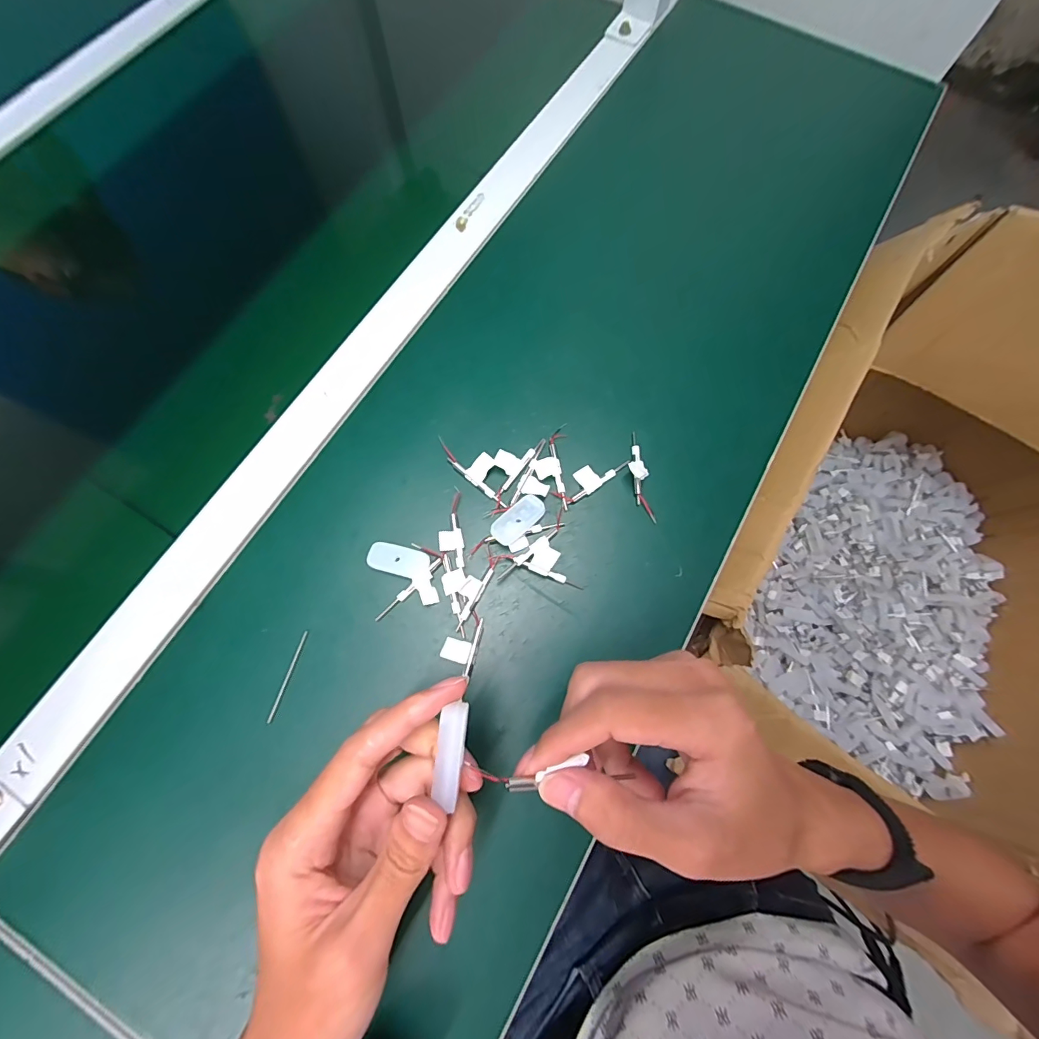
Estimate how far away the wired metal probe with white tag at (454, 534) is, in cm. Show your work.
Edges: (457, 491), (457, 568)
True size: about 5.5 cm
Size in the image = 568 - 491 = 77 px
Focal length: about 450 px
Depth = focal length * true size / size in the image = 450 * 5.5 / 77 = 32.1 cm
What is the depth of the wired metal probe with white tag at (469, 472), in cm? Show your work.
Edges: (440, 444), (500, 496)
True size: about 5.9 cm
Size in the image = sqrt((500 - 440)^2 + (496 - 444)^2) = 79 px
Depth = focal length * true size / size in the image = 450 * 5.9 / 79 = 33.6 cm
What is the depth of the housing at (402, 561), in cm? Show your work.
Edges: (368, 552), (429, 569)
True size: about 4.4 cm
Size in the image = sqrt((429 - 368)^2 + (569 - 552)^2) = 63 px
Depth = focal length * true size / size in the image = 450 * 4.4 / 63 = 31.4 cm
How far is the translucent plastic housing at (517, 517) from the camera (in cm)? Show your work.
Edges: (495, 539), (542, 500)
True size: about 4.4 cm
Size in the image = sqrt((542 - 495)^2 + (539 - 500)^2) = 61 px
Depth = focal length * true size / size in the image = 450 * 4.4 / 61 = 32.5 cm
